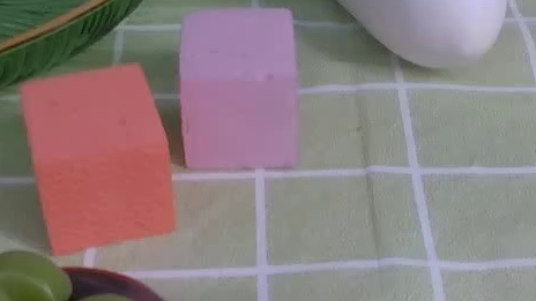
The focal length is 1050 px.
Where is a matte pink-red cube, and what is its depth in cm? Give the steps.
Pixel: (102, 159)
Edge pixels: (83, 71), (117, 241)
Size in the image = sqrt((117 - 83)**2 + (241 - 71)**2) = 173 px
Physical size ~ 4.8 cm
Distance = focal length * physical size / size in the image = 1050 * 4.8 / 173 = 29.1 cm
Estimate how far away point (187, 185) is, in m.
0.31
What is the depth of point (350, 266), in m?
0.29
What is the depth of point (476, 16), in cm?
32.3
